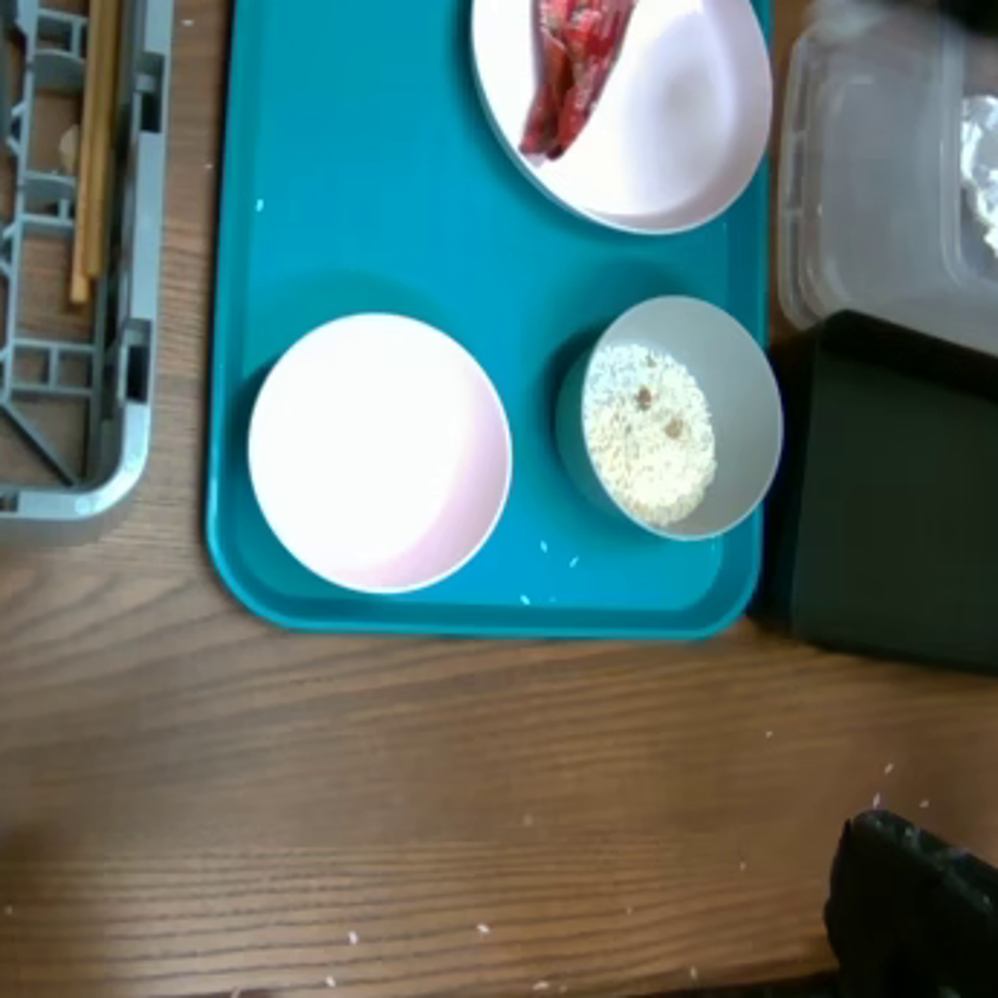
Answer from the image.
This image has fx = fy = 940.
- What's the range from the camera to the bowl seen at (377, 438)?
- 43.3 centimetres
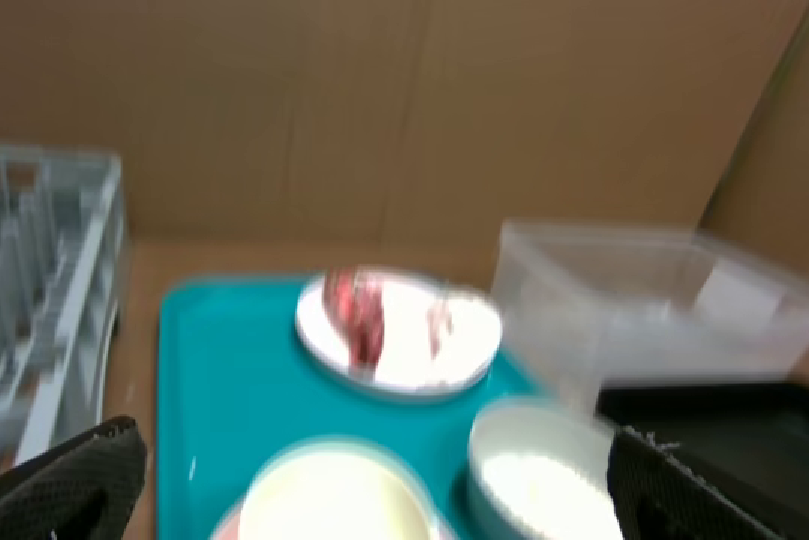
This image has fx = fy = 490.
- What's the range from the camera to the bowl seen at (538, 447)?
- 34.8 centimetres
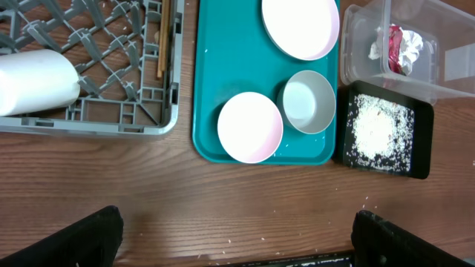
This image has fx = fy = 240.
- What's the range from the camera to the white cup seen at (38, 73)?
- 26.8 centimetres
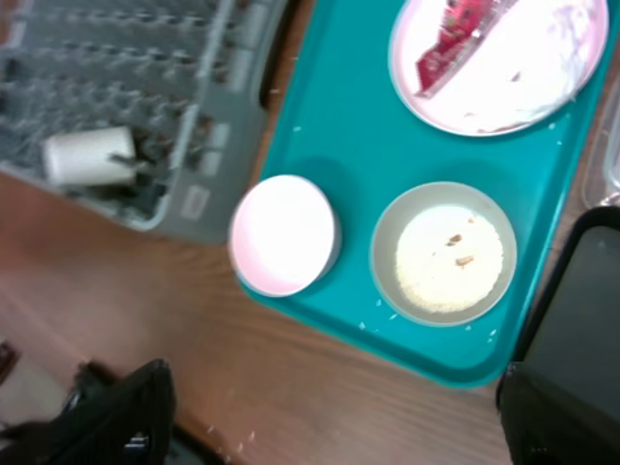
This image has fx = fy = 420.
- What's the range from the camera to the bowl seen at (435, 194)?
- 37.6 centimetres
